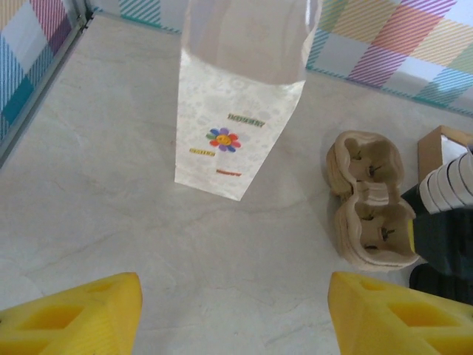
- the white paper bag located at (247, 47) L/R of the fingertips: right
- the white paper bag depth along approach from the jaw tips: 9 inches
